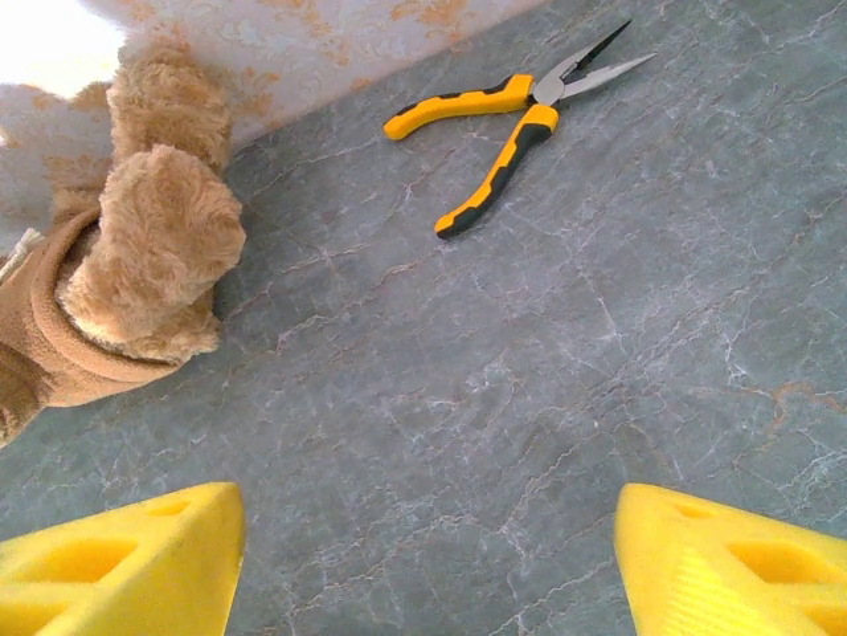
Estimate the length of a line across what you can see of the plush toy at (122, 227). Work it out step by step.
Physical span ≈ 19.4 cm
Opposite edges: (122, 65), (122, 391)
Apparent span = 391 − 65 = 326 px
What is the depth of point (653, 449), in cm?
26.0
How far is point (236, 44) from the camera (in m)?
0.306
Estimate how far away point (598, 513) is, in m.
0.263
